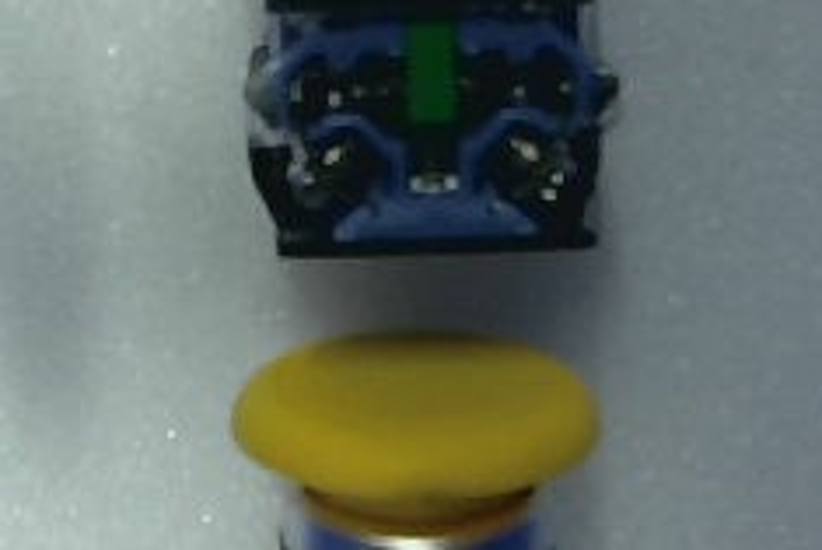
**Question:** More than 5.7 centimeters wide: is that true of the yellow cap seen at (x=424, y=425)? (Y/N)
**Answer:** N.

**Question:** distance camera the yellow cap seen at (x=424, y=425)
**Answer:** 16.3 centimeters.

